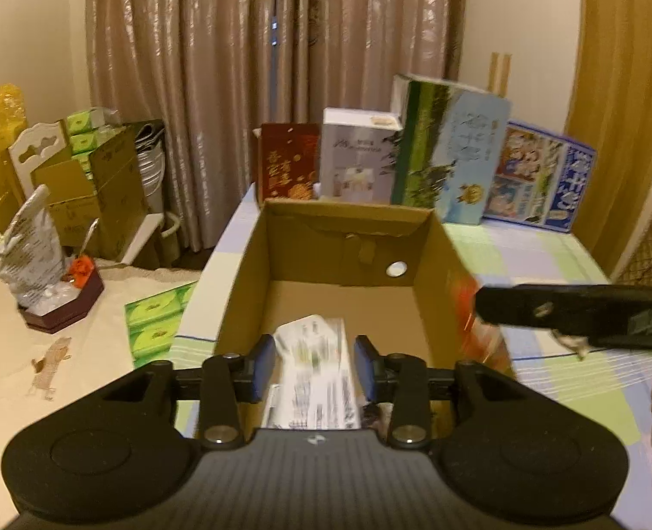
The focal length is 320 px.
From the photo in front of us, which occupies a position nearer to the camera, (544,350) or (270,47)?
(544,350)

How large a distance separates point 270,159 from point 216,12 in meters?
1.11

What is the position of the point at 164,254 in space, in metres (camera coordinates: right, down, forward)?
(-0.758, -0.051, 1.380)

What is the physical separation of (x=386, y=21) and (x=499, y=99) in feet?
3.15

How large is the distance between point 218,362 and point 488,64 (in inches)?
50.52

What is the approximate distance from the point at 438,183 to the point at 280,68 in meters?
0.99

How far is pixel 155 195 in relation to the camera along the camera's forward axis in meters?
1.30

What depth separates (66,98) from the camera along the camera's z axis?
3.594 feet

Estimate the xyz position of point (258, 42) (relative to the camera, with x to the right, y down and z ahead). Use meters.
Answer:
(-0.281, -0.957, 1.117)

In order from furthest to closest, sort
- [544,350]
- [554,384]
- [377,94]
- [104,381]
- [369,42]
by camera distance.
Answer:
[377,94] > [369,42] > [104,381] > [544,350] > [554,384]

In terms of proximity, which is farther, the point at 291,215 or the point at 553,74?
the point at 553,74

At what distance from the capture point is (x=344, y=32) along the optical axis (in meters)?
1.12

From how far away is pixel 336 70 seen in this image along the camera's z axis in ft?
4.01

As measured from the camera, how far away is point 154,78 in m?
1.15

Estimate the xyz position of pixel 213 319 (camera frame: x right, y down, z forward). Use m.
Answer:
(-0.143, 0.070, 0.388)

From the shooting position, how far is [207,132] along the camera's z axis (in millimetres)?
1358

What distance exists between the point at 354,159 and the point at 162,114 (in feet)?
4.04

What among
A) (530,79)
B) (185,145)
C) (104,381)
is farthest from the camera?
(185,145)

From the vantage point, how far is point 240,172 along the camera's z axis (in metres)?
1.52

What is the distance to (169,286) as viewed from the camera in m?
0.77

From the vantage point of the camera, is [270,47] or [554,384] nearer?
[554,384]

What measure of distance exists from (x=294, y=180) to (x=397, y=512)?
1.863 ft

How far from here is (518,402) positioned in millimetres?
64
